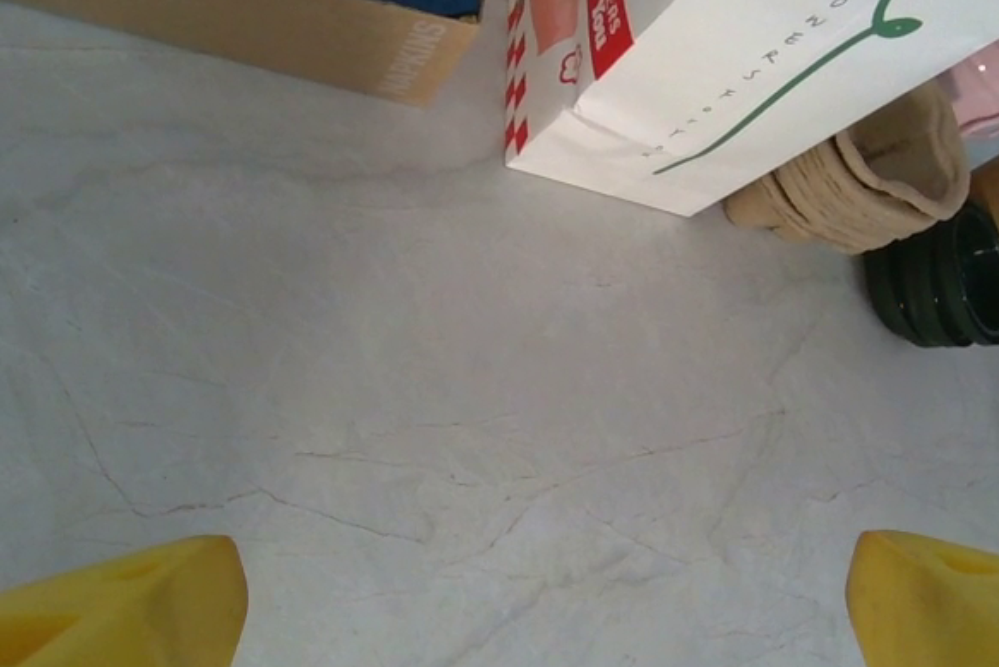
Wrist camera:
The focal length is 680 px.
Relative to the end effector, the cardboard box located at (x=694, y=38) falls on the right.
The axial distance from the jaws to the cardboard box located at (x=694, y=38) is 18cm.
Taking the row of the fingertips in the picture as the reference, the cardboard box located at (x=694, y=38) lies above it.
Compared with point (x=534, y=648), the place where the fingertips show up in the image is higher.
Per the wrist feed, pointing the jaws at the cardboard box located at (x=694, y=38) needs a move up.
